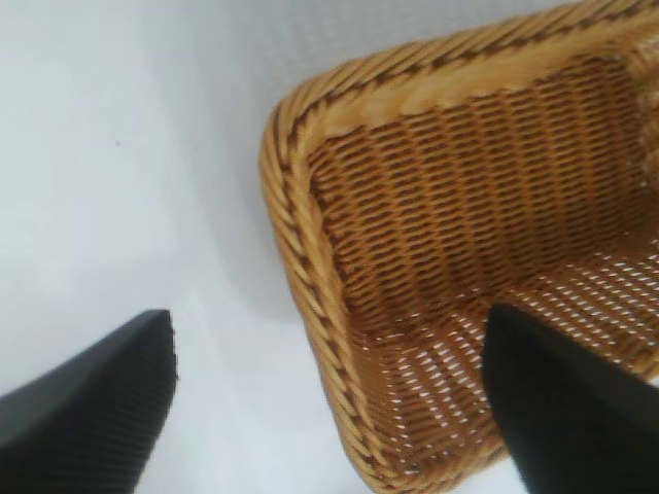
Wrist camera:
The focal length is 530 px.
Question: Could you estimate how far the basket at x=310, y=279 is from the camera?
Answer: 19.3cm

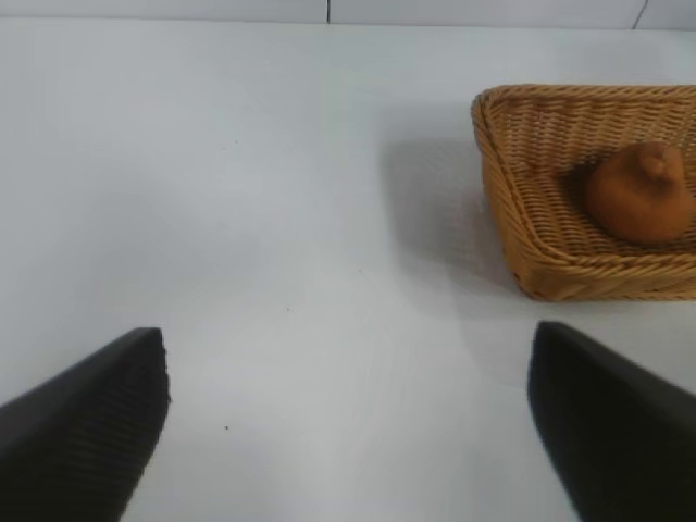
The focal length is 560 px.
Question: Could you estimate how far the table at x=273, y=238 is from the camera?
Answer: 45.2cm

